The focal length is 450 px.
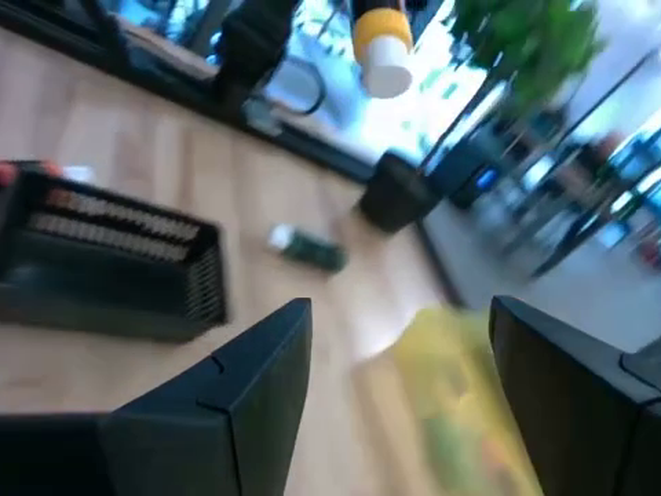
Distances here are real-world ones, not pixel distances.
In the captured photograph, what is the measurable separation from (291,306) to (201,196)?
0.44m

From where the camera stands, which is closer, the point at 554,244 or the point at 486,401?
the point at 486,401

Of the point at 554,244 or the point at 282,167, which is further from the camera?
the point at 554,244

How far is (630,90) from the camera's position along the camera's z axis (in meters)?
3.58

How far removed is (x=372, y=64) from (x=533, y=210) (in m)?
4.06

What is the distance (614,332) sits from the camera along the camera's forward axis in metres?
3.96

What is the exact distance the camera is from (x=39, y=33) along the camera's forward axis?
1.752 ft

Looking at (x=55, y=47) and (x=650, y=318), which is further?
(x=650, y=318)

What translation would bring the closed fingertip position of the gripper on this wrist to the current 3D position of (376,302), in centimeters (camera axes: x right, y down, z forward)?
(4.0, 5.2, 46.8)

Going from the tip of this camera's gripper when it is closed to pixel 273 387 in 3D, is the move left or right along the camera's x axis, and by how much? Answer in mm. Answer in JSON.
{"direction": "left", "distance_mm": 30}

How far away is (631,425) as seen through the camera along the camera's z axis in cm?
6.0

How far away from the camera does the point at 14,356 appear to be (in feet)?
0.98

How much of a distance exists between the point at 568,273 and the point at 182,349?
466.7cm

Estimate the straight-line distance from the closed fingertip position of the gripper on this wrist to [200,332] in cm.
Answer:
27.9

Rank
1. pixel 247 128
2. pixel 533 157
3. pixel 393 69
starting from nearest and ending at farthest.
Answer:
pixel 393 69 < pixel 247 128 < pixel 533 157

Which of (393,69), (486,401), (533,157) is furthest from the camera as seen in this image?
(533,157)

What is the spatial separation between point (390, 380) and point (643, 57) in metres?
4.32

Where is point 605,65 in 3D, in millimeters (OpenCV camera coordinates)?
(2426, -1615, 3729)

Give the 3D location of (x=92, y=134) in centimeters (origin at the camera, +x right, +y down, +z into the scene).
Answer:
(-24.5, -11.8, 48.5)

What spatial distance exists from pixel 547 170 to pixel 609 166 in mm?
533

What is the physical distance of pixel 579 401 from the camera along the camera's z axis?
7.3 centimetres

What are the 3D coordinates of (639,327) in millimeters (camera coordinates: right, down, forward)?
(3058, 785, 4154)

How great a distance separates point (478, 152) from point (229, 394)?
419.3 centimetres

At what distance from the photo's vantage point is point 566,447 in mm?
77

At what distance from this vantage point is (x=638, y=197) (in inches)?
148.79

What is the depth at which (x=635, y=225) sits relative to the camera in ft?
12.69

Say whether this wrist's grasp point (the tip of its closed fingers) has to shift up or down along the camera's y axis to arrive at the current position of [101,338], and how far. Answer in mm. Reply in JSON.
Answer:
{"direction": "down", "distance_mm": 47}
